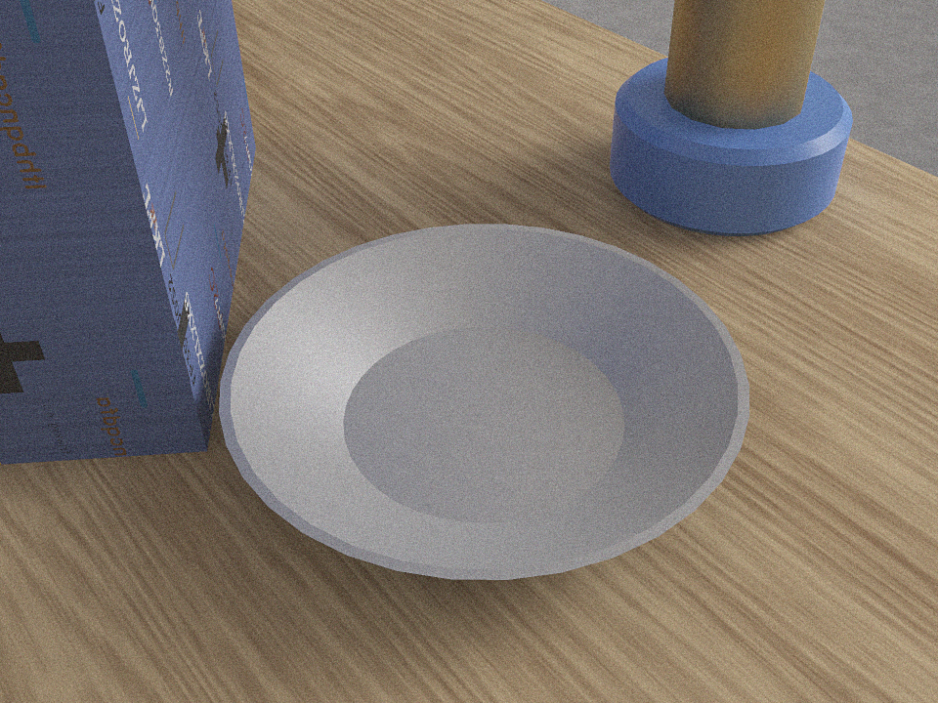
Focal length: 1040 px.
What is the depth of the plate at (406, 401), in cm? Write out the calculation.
Physical size ~ 14.0 cm
Endpoints: (220, 401), (748, 401)
Size in pixels = 748 - 220 = 528 px
Depth = focal length * physical size / size in pixels = 1040 * 14.0 / 528 = 27.6 cm
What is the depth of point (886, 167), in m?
0.407
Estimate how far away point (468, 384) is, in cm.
30.8
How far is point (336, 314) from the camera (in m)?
0.318
